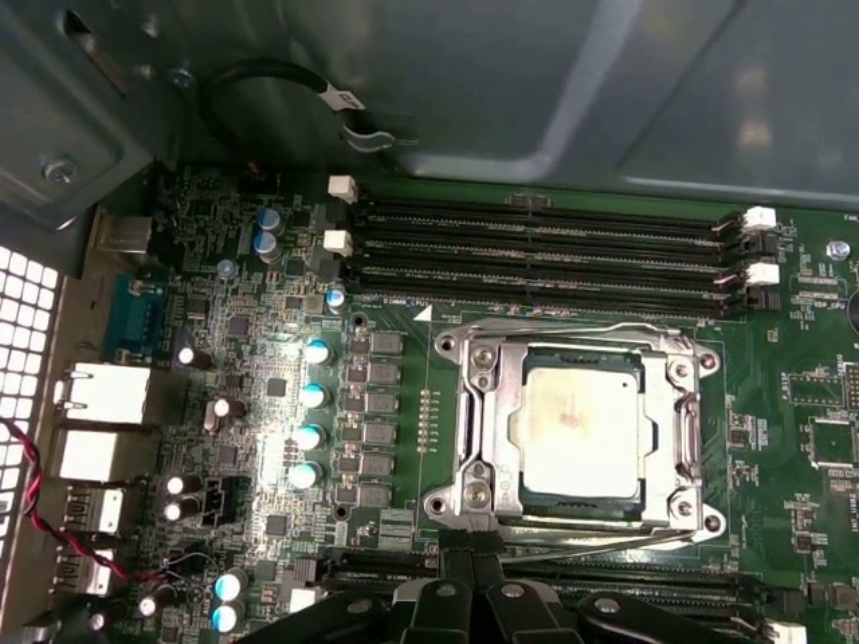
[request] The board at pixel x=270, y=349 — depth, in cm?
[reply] That's 18.8 cm.
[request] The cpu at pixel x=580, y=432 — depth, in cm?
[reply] That's 17.8 cm.
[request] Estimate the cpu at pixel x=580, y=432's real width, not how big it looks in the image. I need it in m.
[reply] Approximately 0.043 m.
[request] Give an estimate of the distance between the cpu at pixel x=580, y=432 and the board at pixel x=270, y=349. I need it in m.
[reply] roughly 0.111 m
